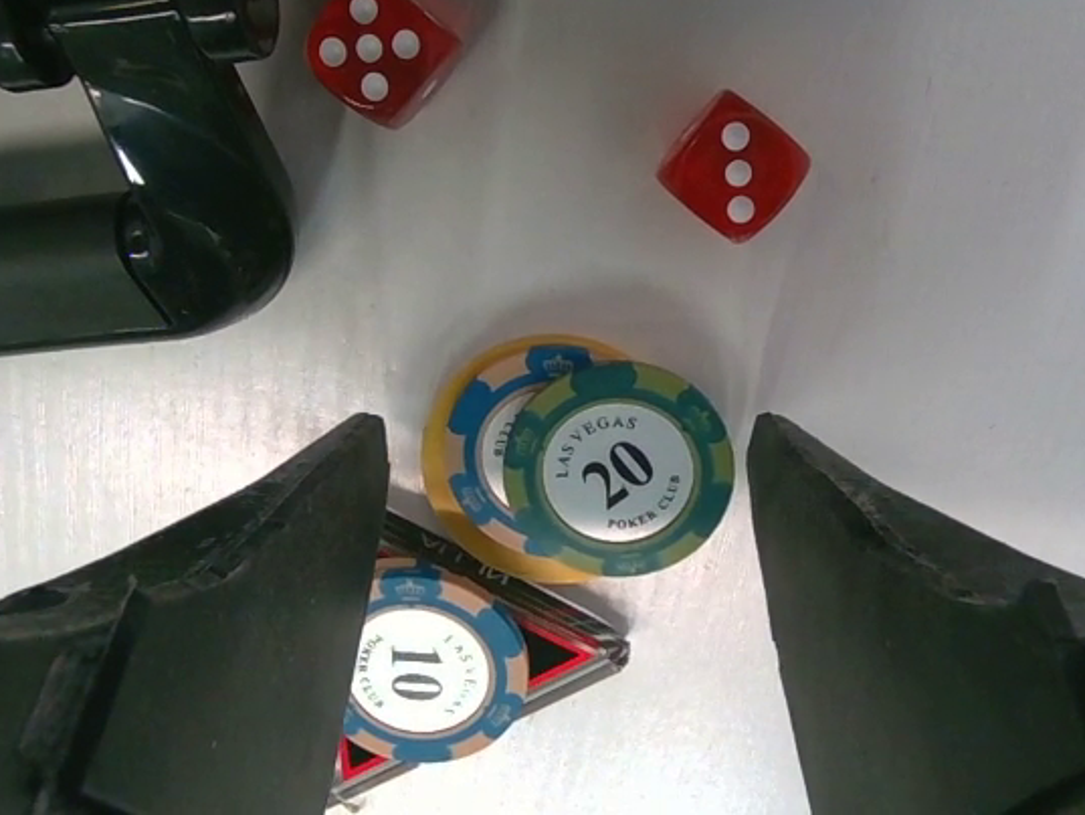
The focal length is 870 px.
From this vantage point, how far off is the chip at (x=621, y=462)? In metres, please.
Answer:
Roughly 0.150 metres from the viewpoint.
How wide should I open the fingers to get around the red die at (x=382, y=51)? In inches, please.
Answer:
roughly 0.8 inches
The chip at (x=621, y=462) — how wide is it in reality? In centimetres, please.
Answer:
That'd be about 3.9 centimetres.
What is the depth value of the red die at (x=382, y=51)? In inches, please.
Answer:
Its depth is about 5.1 inches.
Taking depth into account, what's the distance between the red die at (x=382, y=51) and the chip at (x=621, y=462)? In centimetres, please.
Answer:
Estimated: 7.6 centimetres.
